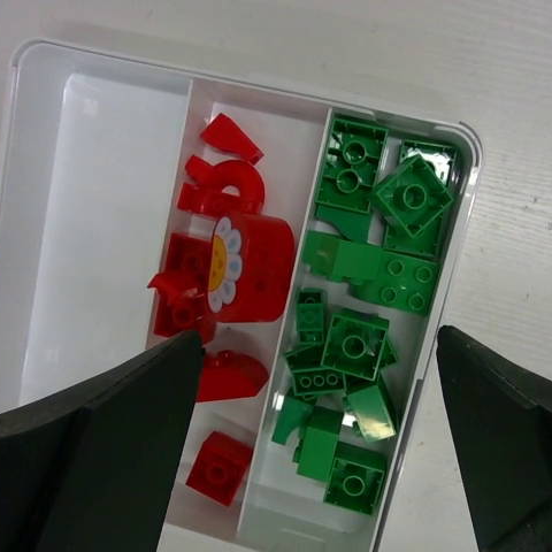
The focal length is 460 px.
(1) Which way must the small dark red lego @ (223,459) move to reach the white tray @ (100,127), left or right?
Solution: Left.
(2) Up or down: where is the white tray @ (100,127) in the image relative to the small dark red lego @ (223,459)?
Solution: Up.
